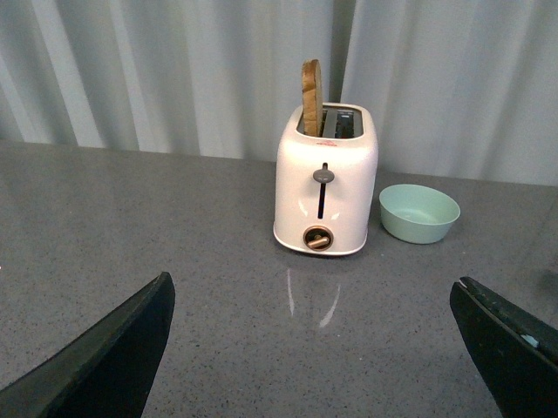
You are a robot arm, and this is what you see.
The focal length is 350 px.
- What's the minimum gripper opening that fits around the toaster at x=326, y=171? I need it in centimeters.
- Around 12.2 cm
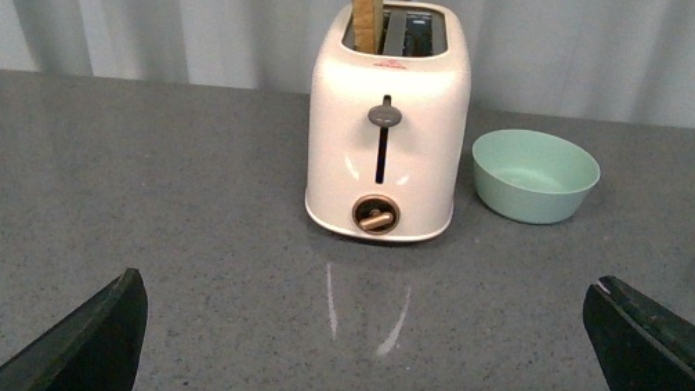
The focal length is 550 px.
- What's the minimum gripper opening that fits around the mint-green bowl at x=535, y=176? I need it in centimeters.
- Around 11.5 cm
